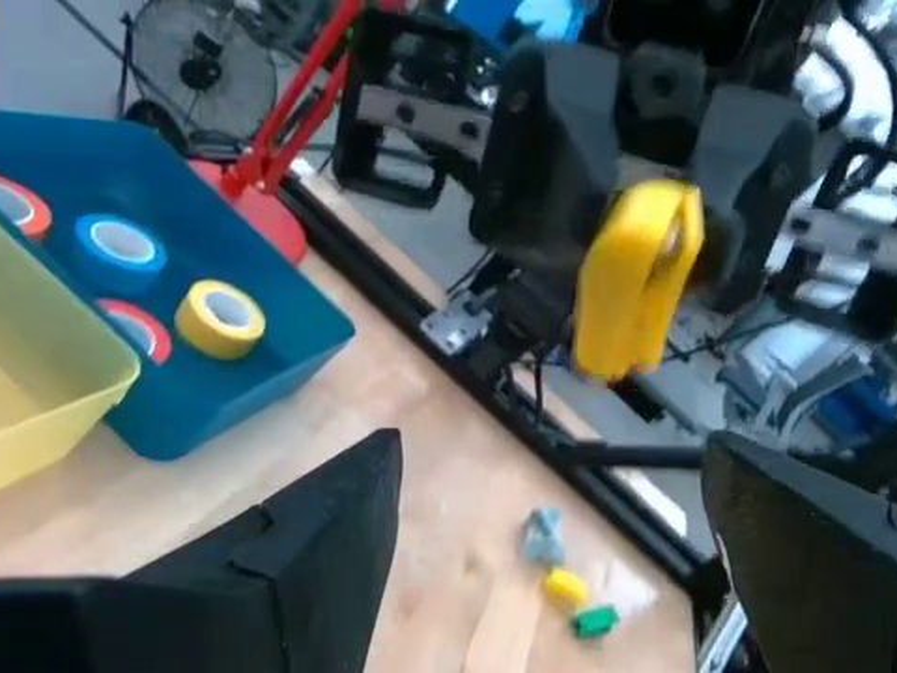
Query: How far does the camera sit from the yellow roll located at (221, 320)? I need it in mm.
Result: approximately 452 millimeters
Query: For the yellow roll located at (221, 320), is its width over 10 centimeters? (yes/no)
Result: no
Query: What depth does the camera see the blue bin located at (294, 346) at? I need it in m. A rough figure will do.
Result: approximately 0.51 meters
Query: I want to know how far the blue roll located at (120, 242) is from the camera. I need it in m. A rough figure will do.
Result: approximately 0.44 meters
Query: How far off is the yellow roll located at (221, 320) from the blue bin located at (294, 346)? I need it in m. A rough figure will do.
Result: approximately 0.07 meters
